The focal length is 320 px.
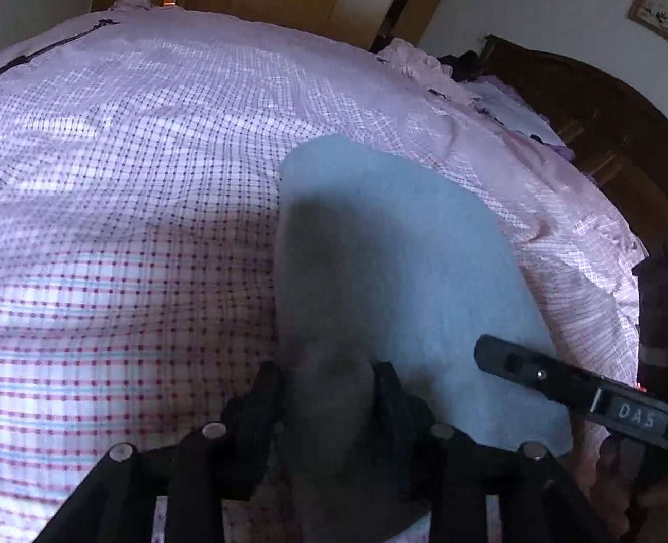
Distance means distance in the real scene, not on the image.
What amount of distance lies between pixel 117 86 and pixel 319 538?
38.4 cm

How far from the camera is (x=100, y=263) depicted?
0.113m

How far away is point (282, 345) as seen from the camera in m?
0.121

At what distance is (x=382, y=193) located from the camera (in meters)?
0.162

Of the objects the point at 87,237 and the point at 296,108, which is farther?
the point at 296,108

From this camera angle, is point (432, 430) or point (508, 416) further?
point (508, 416)

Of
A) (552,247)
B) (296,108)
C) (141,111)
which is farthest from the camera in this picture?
(552,247)

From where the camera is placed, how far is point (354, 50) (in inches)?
42.24

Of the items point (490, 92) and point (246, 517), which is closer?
point (246, 517)

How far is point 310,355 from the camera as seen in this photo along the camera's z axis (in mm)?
112

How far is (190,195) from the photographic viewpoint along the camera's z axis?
0.163 m

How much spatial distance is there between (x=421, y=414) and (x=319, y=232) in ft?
0.305

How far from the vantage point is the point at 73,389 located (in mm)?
76

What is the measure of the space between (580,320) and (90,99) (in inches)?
21.27

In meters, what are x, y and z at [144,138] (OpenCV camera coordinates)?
(-0.134, -0.098, 0.182)

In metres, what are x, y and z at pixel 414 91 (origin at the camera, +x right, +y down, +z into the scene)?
(0.212, -0.473, 0.713)

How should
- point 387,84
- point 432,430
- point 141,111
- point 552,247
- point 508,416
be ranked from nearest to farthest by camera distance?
1. point 432,430
2. point 508,416
3. point 141,111
4. point 552,247
5. point 387,84

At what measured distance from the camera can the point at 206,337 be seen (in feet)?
0.375

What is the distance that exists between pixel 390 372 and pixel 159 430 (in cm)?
8.3

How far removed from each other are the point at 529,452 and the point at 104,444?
12.6 centimetres

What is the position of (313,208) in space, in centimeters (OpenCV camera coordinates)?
(-1.0, -3.1, 15.5)

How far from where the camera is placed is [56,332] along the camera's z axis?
0.086 m

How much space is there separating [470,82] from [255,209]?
5.512ft
